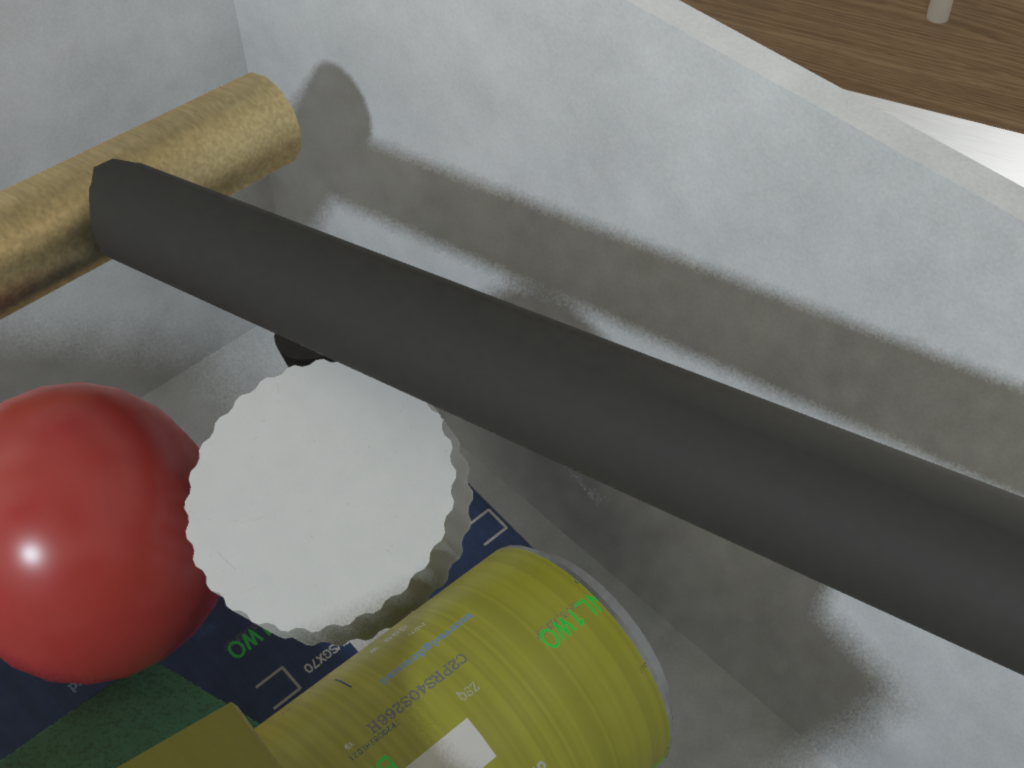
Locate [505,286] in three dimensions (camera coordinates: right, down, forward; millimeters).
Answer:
(-2, -29, 394)

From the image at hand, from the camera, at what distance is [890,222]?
10.33 inches

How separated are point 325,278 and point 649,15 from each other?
89 mm

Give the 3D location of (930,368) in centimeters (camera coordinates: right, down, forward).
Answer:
(8.7, -0.3, 27.6)

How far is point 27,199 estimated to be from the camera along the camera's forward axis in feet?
1.029

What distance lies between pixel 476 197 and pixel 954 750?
19.8 cm

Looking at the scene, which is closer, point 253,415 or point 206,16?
point 253,415

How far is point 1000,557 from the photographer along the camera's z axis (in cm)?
19.2

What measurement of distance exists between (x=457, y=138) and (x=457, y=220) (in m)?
0.032

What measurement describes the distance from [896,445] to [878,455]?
0.093m

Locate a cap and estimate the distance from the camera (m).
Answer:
(328, 504), 0.277 m

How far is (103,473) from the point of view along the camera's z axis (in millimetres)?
280

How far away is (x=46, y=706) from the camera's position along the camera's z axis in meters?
0.337

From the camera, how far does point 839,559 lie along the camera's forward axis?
206mm

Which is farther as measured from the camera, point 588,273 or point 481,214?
point 481,214

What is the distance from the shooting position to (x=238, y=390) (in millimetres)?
502

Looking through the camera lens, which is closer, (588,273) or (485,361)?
(485,361)

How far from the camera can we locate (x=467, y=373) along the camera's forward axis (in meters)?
0.249
